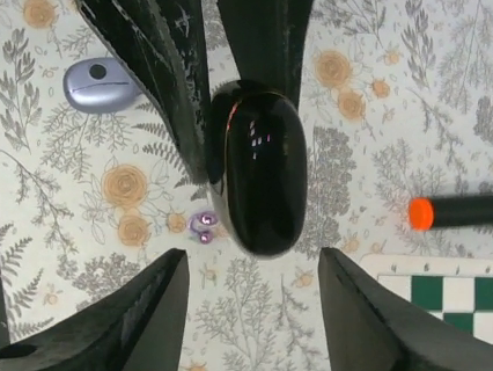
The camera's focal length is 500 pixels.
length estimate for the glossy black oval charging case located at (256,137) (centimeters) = 5.2
